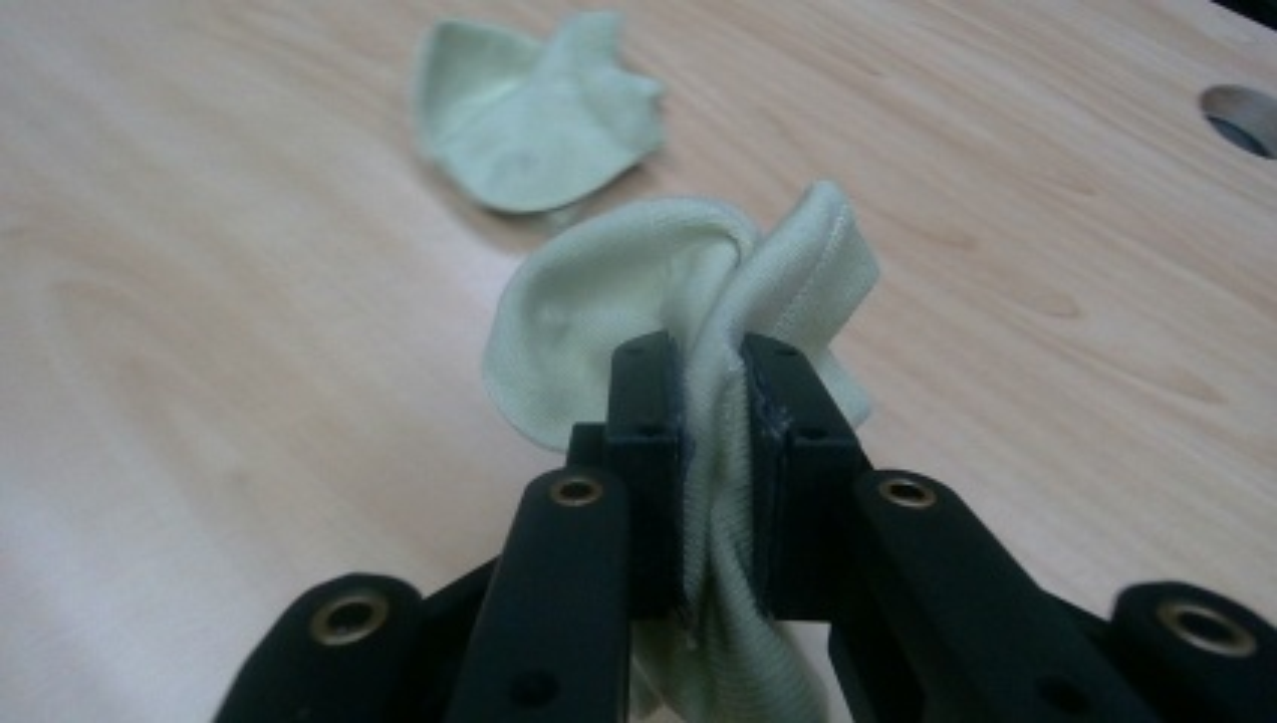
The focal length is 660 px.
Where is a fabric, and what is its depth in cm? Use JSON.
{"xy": [534, 115], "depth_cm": 22.8}
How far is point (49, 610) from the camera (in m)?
0.153
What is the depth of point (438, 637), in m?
0.062
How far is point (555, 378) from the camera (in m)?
0.099
